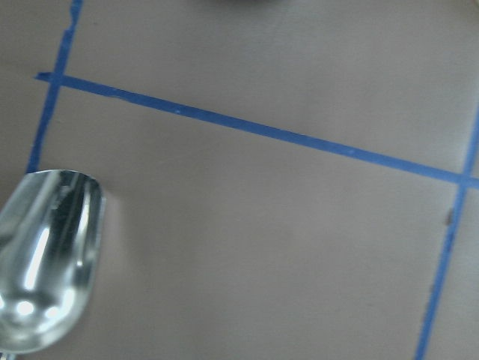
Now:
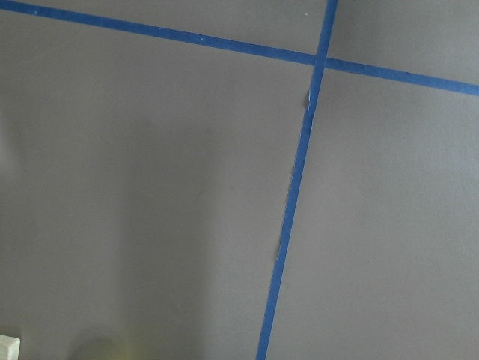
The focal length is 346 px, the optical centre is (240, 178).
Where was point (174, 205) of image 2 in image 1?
[311, 321]
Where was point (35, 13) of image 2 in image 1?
[177, 112]
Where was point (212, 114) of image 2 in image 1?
[356, 228]
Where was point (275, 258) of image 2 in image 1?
out of view
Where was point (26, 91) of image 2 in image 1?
[160, 193]
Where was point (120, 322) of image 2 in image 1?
out of view
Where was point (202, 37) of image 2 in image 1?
[351, 150]
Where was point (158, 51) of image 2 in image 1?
[305, 160]
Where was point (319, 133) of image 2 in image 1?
[460, 252]
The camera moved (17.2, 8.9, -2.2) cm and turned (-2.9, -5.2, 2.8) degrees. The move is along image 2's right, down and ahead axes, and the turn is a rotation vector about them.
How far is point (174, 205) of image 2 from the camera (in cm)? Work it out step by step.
Match in image 1: (311, 321)
Lens distortion: small
Corrected for the turn = (311, 321) rotated by (2.9, 5.2, -2.8) degrees = (349, 300)
Shift in x = 349 - 174 = 175 px
Pixels from centre = 349 - 240 = 109 px
Depth = (focal length × move right - pixels from centre × move ahead) / shift = (346 × 17.2 - 109 × (-2.2)) / 175 = (5951.2 - (-239.8)) / 175 = 6191 / 175 = 35.4 cm
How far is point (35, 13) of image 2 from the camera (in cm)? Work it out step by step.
Match in image 1: (177, 112)
Lens distortion: small
Corrected for the turn = (177, 112) rotated by (2.9, 5.2, -2.8) degrees = (205, 97)
Shift in x = 205 - 35 = 170 px
Pixels from centre = 205 - 240 = -35 px
Depth = (focal length × move right - pixels from centre × move ahead) / shift = (346 × 17.2 - (-35) × (-2.2)) / 170 = (5951.2 - 77) / 170 = 5874.2 / 170 = 34.6 cm
